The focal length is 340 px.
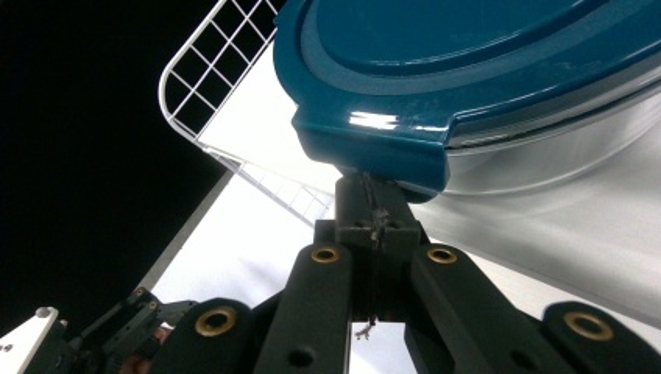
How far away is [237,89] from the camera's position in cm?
28.5

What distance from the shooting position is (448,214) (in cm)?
33.4

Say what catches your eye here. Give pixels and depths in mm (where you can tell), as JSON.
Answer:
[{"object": "dark teal lid", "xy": [468, 70], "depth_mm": 93}, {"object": "white wire rack", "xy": [201, 78]}]

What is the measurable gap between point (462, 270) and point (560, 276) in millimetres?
254

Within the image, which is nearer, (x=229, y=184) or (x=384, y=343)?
(x=384, y=343)

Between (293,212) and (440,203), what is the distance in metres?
0.155

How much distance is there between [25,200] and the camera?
54.0 centimetres

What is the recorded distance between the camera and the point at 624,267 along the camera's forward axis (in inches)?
9.66

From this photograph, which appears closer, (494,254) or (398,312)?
(398,312)

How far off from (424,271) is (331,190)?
11.0 cm

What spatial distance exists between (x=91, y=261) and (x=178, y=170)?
0.774ft

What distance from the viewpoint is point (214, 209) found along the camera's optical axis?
551mm

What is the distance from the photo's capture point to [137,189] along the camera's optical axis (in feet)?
2.224

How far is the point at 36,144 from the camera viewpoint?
1.790ft

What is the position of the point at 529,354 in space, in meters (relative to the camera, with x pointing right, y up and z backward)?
(0.028, -0.023, -0.047)

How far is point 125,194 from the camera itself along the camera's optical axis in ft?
2.166

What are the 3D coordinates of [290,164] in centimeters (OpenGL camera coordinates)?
(-2.3, 1.3, -20.1)

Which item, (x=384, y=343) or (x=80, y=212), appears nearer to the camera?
(x=384, y=343)
